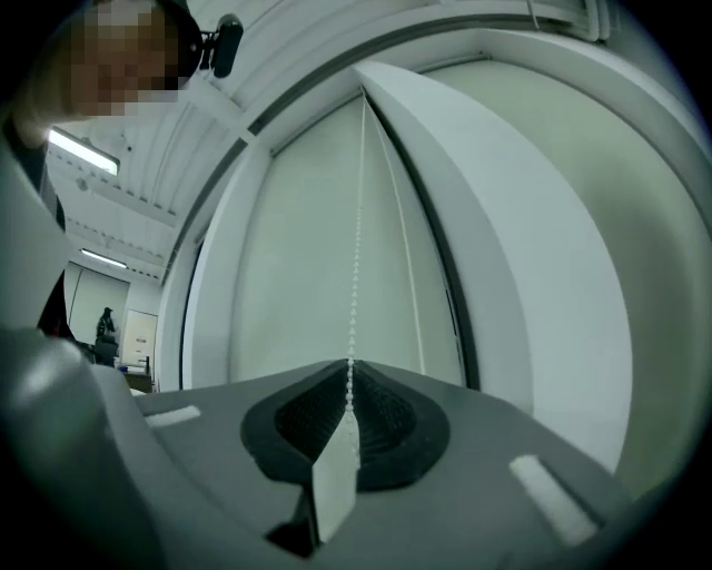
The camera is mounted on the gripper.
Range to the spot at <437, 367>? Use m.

It's roughly 0.24 meters from the lens.

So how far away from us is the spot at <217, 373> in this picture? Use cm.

Looks like 45 centimeters.

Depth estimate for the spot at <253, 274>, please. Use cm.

The spot at <253, 274> sits about 56 centimeters away.

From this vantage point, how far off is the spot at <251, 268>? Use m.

Somewhere near 0.58 meters.

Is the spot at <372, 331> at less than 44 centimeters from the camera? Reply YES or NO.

YES

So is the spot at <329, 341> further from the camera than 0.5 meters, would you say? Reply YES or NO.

NO

